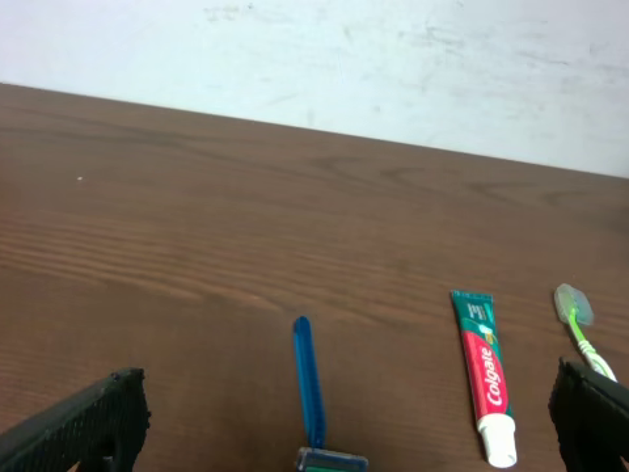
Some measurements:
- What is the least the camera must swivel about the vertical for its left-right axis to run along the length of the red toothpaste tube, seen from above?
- 83°
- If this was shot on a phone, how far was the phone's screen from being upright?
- 37°
